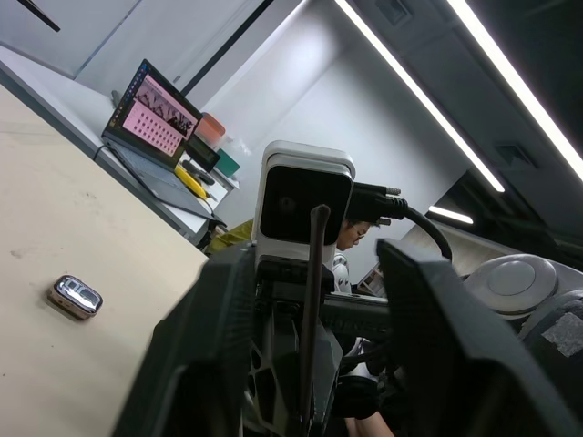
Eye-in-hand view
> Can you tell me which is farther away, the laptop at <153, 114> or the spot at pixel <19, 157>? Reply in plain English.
From the camera's viewpoint, the farther of the laptop at <153, 114> and the spot at pixel <19, 157> is the laptop at <153, 114>.
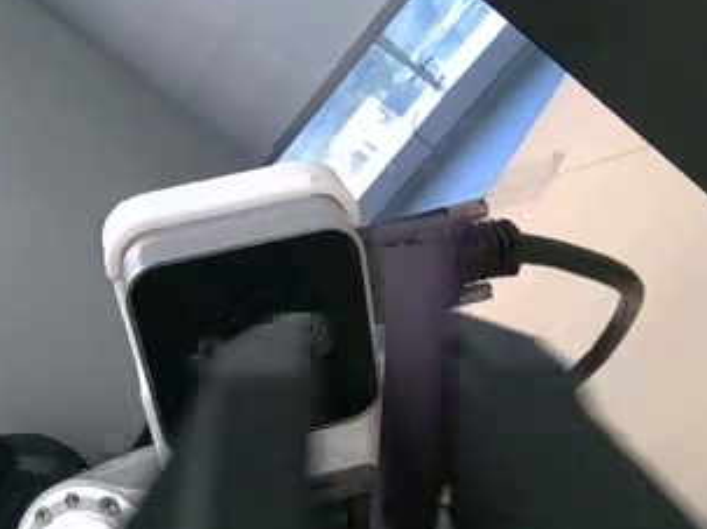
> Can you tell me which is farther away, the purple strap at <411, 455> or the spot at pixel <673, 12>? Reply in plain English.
From the camera's viewpoint, the farther of the purple strap at <411, 455> and the spot at pixel <673, 12> is the spot at pixel <673, 12>.
